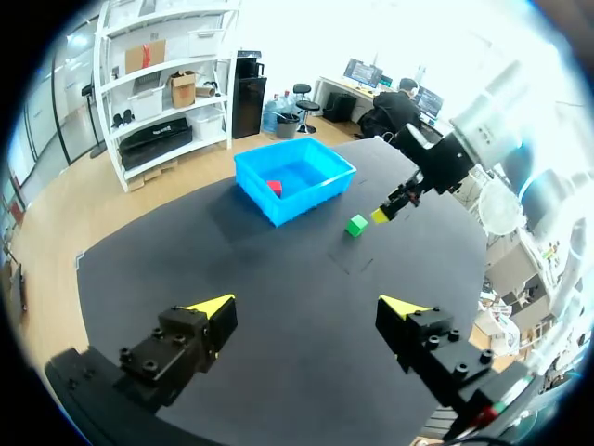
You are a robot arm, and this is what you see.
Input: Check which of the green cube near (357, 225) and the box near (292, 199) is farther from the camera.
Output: the green cube
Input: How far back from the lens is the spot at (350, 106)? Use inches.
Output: about 103 inches
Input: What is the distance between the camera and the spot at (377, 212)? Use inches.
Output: about 12 inches
